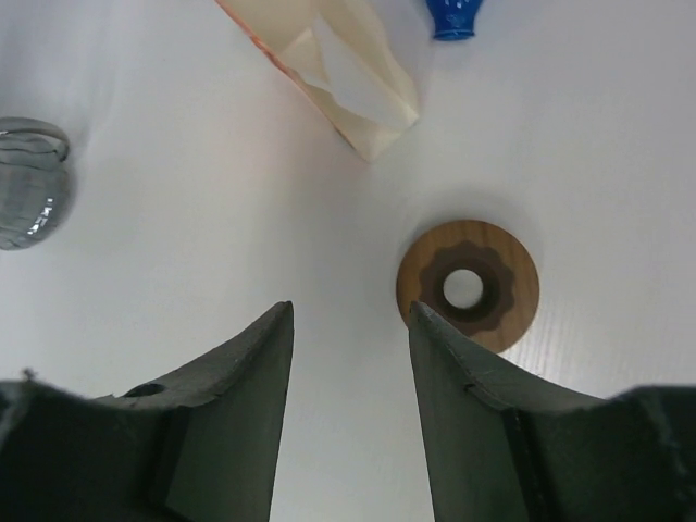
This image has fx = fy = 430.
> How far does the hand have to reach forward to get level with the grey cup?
0.200 m
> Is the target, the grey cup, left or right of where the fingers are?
left
